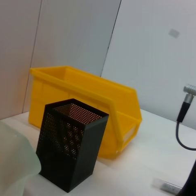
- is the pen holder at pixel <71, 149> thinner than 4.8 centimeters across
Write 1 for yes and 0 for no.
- 0
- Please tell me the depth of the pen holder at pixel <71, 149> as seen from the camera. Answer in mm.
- 343 millimeters.
